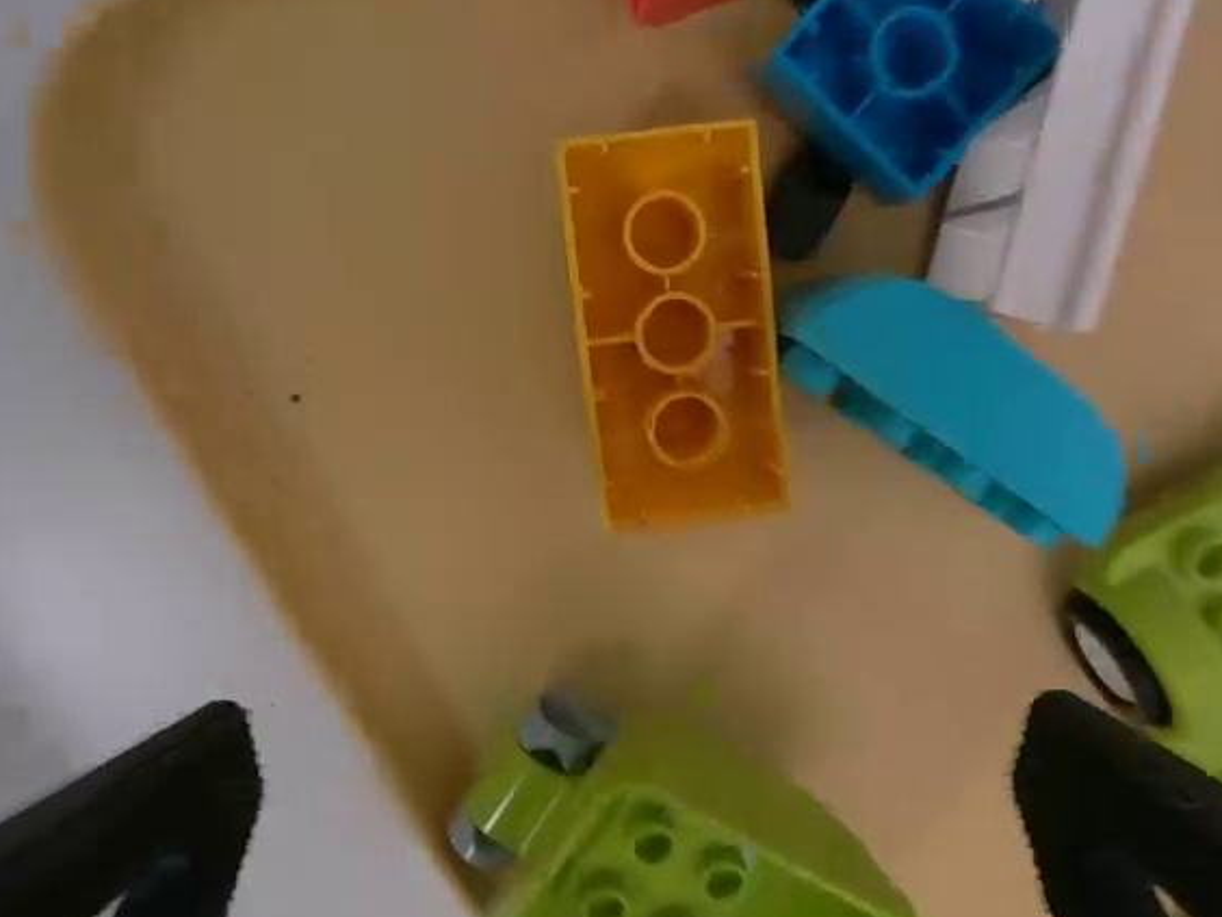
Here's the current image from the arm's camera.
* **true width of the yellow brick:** 3.4 cm
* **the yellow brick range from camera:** 14.8 cm
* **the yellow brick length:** 6.7 cm
